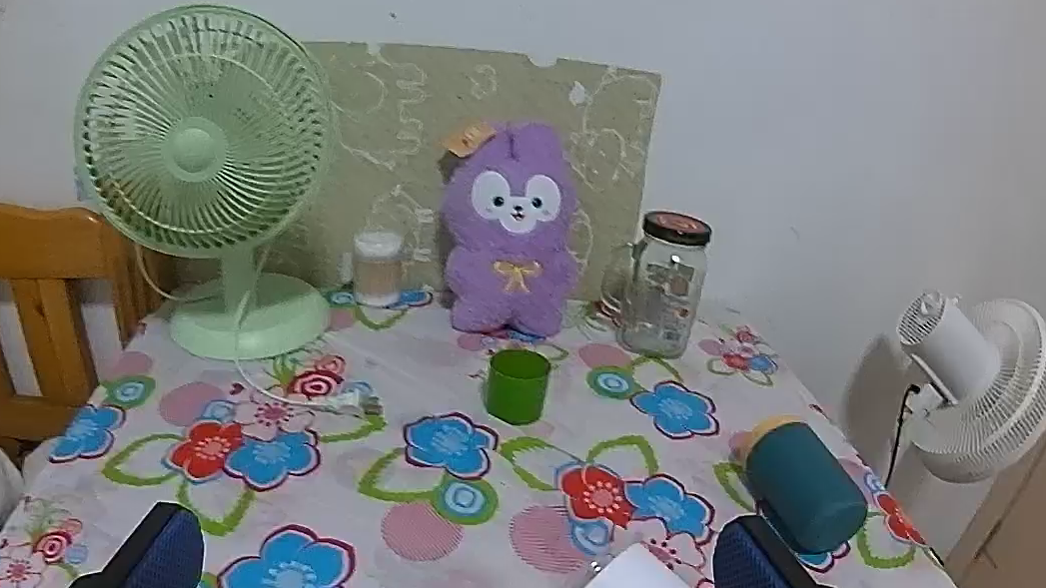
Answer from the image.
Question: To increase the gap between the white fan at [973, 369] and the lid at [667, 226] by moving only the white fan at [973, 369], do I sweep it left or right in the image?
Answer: Right.

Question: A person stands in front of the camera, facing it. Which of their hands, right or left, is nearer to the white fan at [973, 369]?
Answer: Left.

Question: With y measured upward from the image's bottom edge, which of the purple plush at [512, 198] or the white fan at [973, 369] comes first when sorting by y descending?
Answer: The purple plush.

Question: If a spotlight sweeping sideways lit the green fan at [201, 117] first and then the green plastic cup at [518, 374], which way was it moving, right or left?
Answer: Right.

